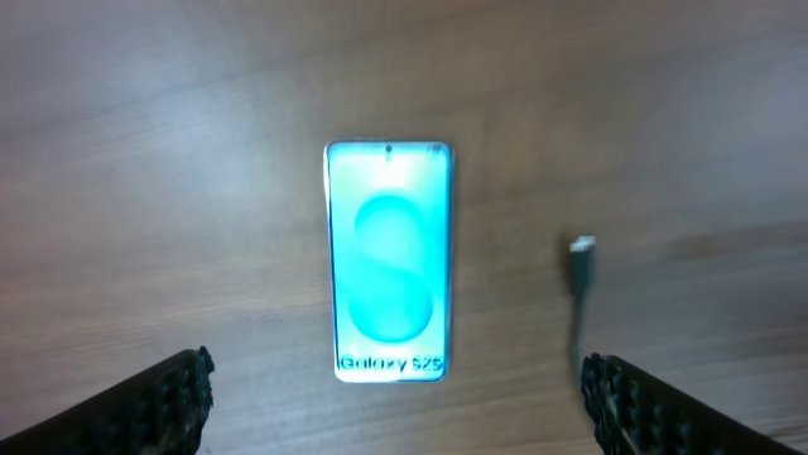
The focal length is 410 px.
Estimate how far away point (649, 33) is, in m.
0.215
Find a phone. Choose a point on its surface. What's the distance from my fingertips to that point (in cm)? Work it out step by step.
Where the fingertips would meet: at (401, 373), depth ≈ 9.5 cm
Phone: at (388, 177), depth ≈ 22.6 cm
Forward = object depth - fingertip depth = 22.6 - 9.5 = 13.1 cm
Right of the fingertips ≈ -0.8 cm
Down from the fingertips ≈ -6.2 cm
Distance = √(forward² + right² + down²) = √(13.1² + (-0.8)² + (-6.2)²) = 14.5 cm
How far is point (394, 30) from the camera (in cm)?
21.5
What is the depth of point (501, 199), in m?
0.236
